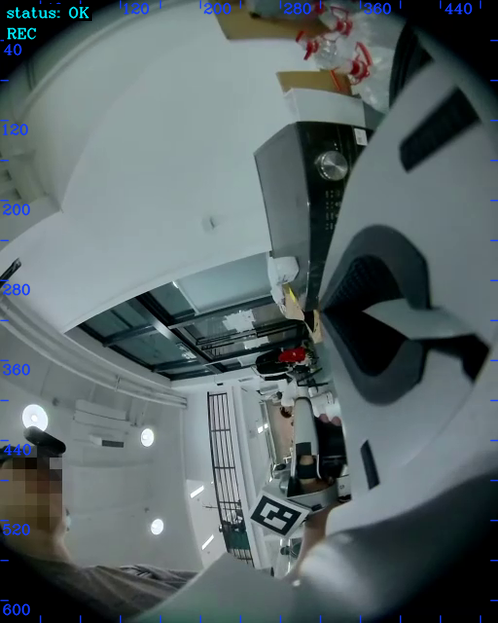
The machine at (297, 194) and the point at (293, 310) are 154.9 cm apart.
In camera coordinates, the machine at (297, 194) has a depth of 29.3 cm.
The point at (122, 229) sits 88.0 cm from the camera.
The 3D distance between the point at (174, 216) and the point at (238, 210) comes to 48.8 cm.
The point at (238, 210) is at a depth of 97.3 cm.
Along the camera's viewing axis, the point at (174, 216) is 92.1 cm out.
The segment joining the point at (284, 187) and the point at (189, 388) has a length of 556.3 cm.
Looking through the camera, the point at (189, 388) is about 453.4 cm away.
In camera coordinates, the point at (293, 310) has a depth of 175.1 cm.
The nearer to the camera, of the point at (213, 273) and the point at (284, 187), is the point at (284, 187).
